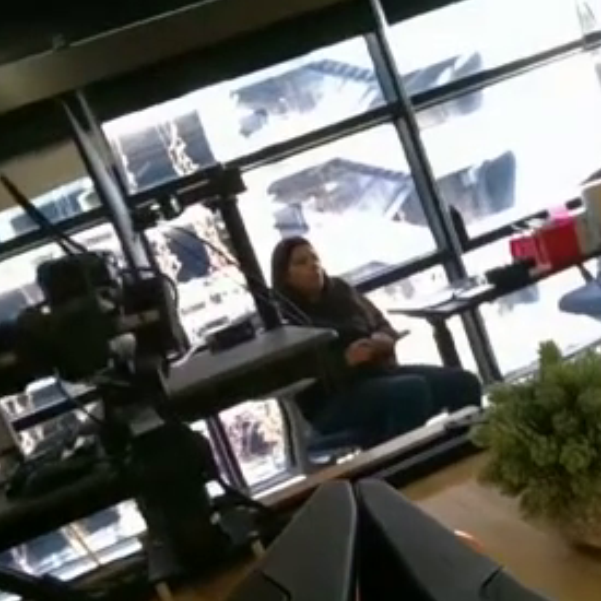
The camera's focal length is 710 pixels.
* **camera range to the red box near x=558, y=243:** 303.7 cm
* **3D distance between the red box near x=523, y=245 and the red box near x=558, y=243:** 14.7 cm
